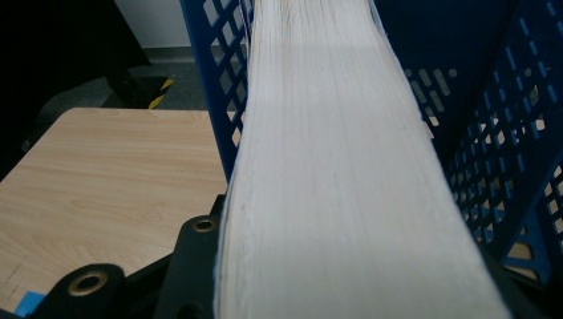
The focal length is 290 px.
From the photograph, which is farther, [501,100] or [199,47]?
[501,100]

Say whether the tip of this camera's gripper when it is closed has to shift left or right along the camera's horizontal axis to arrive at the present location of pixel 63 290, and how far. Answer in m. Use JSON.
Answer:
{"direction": "left", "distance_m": 0.052}

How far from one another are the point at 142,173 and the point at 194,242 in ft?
1.25

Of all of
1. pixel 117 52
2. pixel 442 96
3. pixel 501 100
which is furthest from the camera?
pixel 117 52

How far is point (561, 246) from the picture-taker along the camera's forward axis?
0.24 m

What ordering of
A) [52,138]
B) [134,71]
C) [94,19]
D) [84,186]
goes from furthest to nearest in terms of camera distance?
[134,71]
[94,19]
[52,138]
[84,186]

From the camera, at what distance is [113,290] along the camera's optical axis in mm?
57

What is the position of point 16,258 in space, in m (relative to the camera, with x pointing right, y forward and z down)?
(-0.333, 0.362, 0.125)

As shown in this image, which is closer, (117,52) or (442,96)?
(442,96)

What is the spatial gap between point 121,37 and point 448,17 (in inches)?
59.77

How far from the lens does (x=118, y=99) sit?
1515 mm

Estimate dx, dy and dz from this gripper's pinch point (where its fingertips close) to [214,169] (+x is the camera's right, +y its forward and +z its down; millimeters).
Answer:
(-97, 274, 7)

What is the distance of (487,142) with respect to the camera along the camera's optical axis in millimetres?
200

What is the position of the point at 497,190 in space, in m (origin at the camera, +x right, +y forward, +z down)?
(0.134, 0.177, 0.019)

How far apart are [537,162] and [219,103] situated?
16.5cm

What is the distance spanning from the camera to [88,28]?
1.22m

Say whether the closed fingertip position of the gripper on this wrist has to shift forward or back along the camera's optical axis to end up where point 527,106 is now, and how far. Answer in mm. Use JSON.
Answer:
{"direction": "forward", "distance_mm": 39}

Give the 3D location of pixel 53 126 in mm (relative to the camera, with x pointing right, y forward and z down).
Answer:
(-409, 516, -58)

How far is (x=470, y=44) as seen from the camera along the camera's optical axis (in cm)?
20.2

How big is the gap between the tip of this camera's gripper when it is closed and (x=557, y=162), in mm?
111

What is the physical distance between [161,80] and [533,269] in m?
1.67

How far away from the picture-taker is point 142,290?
66mm

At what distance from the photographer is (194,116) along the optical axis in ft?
1.50

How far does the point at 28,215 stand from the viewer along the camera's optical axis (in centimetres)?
40.1

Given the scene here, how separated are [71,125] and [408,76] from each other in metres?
0.55

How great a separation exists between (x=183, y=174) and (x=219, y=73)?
0.25m

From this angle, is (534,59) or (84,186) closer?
(534,59)
